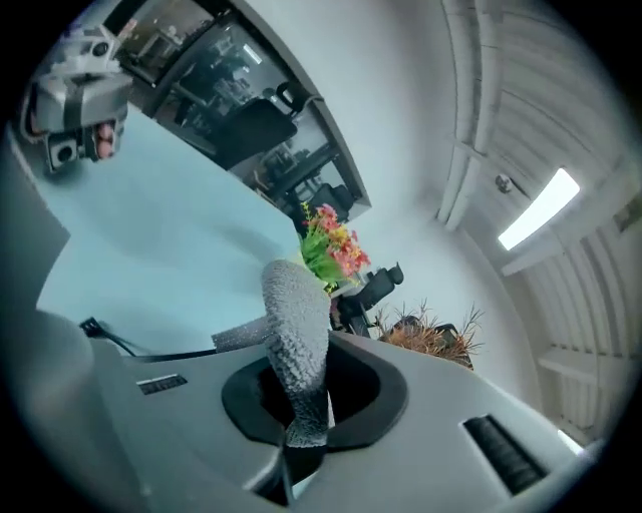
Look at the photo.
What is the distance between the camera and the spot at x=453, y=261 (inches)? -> 87.6 inches
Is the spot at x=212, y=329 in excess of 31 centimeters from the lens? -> no
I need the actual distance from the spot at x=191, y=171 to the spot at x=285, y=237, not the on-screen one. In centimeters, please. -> 31.7 centimeters
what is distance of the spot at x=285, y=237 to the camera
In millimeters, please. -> 483 millimeters
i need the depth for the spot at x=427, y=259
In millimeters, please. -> 2479 millimeters
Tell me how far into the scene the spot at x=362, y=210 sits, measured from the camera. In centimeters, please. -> 262.1 centimeters
